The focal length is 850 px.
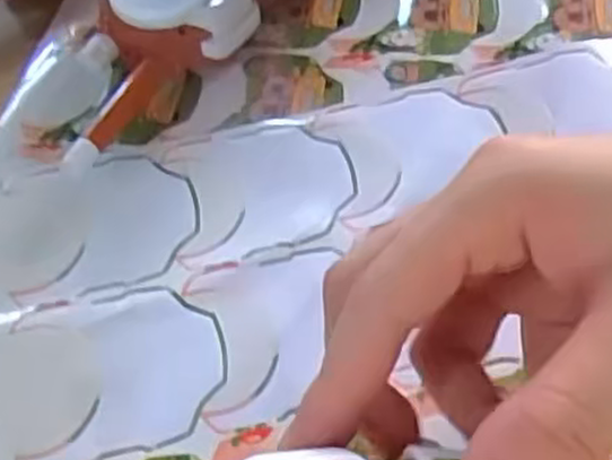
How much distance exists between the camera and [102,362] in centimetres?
28.6

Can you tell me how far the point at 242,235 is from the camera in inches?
12.13

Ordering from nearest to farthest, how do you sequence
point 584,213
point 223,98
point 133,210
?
point 584,213 → point 133,210 → point 223,98

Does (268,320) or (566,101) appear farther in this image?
(566,101)

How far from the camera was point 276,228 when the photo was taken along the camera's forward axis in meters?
0.308

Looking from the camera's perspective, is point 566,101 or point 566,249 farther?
point 566,101

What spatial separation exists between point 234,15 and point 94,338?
144 millimetres

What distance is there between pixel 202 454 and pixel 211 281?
61 millimetres

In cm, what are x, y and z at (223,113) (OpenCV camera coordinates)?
(-3.4, -4.8, 34.6)

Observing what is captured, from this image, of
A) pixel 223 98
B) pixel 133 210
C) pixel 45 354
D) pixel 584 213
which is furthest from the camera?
pixel 223 98

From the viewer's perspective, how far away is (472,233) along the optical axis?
0.188 meters

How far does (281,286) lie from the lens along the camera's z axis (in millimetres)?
295

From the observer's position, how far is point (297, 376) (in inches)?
10.91

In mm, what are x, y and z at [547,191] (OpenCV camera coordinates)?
(52, -8, 184)

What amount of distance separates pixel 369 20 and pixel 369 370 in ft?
0.717

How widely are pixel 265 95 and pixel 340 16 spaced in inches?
2.15

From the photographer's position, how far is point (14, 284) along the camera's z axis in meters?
0.303

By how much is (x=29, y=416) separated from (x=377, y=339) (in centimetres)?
14.1

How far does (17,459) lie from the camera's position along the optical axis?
267 millimetres

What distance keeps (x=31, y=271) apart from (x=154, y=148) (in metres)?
0.069

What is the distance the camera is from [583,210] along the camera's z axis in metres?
0.182

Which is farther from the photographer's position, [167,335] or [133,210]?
[133,210]

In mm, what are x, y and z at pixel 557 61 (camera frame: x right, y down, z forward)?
(100, -67, 340)
